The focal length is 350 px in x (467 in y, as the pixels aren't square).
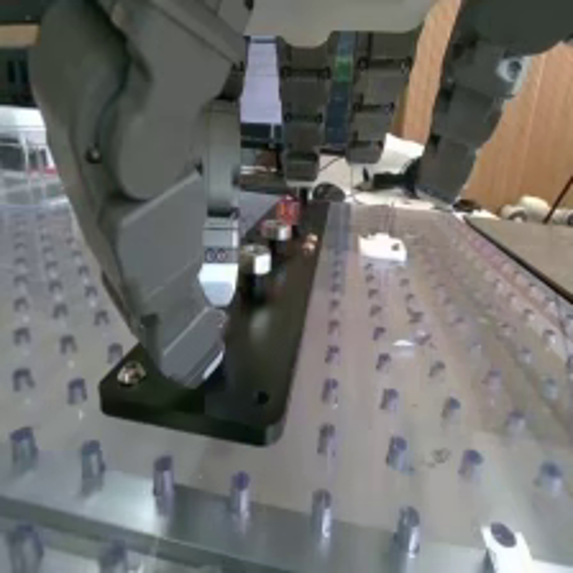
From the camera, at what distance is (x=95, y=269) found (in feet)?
0.780

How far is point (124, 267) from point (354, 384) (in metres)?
0.104

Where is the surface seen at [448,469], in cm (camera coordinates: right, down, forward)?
(5.1, 4.5, 11.2)

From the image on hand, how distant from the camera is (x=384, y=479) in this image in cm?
10.8

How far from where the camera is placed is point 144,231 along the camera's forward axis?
2.74 inches

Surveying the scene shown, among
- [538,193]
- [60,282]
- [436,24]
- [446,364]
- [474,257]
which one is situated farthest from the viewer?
[538,193]

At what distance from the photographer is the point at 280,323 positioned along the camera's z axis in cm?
17.0

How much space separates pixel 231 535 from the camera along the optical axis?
9.0 centimetres

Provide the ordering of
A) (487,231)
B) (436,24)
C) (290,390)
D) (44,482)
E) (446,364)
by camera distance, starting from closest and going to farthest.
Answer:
(44,482) → (290,390) → (446,364) → (487,231) → (436,24)

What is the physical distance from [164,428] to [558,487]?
0.128 metres

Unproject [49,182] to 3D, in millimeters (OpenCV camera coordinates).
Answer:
(-340, -109, 492)

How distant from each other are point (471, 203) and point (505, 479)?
101.5cm

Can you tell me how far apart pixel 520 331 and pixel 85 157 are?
219 mm

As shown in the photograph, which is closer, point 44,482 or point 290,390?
point 44,482

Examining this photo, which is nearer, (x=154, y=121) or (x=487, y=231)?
(x=154, y=121)

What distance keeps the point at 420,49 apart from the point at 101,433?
268.2 cm

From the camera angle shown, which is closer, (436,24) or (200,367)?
(200,367)

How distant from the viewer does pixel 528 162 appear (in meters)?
2.481

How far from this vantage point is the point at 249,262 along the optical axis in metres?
0.194

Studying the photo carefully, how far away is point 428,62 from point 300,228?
96.67 inches

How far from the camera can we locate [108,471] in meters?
0.104

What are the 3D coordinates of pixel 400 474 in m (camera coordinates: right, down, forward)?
(0.035, 0.045, 0.110)

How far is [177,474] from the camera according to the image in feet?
0.344
